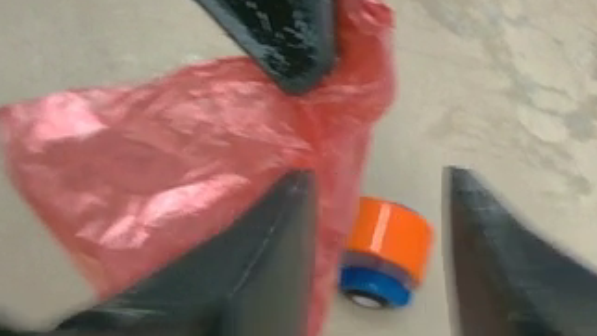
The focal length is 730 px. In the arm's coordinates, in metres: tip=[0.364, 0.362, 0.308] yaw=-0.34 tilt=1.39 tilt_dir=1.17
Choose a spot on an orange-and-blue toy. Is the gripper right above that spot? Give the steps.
Orange-and-blue toy: pixel (386, 253)
Where the gripper would land: (359, 203)
Error right in the image ≈ 0.080 m
Error up in the image ≈ 0.060 m, ignoring height (the point only appears below the landing spot because of the viewpoint)
Image right, in the arm's axes = (cos(yaw), sin(yaw)) = (cos(-0.34), sin(-0.34)) = (0.943, -0.333)
Image up, in the arm's axes = (-sin(yaw), cos(yaw)) = (0.333, 0.943)
Move = error right × image right + error up × image up = 0.080 × (0.943, -0.333) + 0.060 × (0.333, 0.943) = (0.095, 0.030) m
New position = tip + move = (0.364, 0.362) + (0.095, 0.030) = (0.459, 0.392) m
Length of the move = √(0.095² + 0.030²) = 0.100 m
Lined up (within 0.02 m)? 0.100 ≥ 0.02, so no
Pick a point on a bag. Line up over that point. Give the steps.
Bag: pixel (153, 160)
Where the gripper would land: (359, 203)
Error right in the image ≈ -0.045 m
Error up in the image ≈ 0.003 m
Image right, in the arm's axes = (cos(yaw), sin(yaw)) = (cos(-0.34), sin(-0.34)) = (0.943, -0.333)
Image up, in the arm's axes = (-sin(yaw), cos(yaw)) = (0.333, 0.943)
Move = error right × image right + error up × image up = -0.045 × (0.943, -0.333) + 0.003 × (0.333, 0.943) = (-0.041, 0.018) m
New position = tip + move = (0.364, 0.362) + (-0.041, 0.018) = (0.323, 0.380) m
Length of the move = √((-0.041)² + 0.018²) = 0.045 m
Lined up before the move (within 0.02 m)? 0.045 ≥ 0.02, so no
